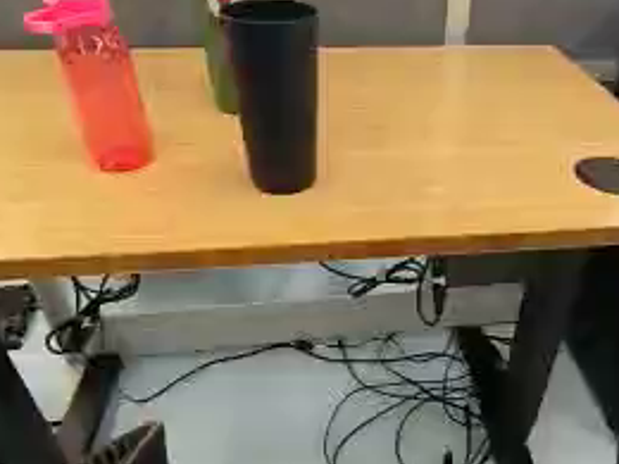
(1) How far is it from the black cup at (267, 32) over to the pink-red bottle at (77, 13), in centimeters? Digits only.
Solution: 19.3
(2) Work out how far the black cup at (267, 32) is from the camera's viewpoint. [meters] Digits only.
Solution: 0.488
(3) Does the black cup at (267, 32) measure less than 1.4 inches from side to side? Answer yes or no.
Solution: No
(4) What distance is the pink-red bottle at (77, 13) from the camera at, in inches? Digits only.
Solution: 20.7
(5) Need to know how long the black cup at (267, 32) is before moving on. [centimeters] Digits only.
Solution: 18.3
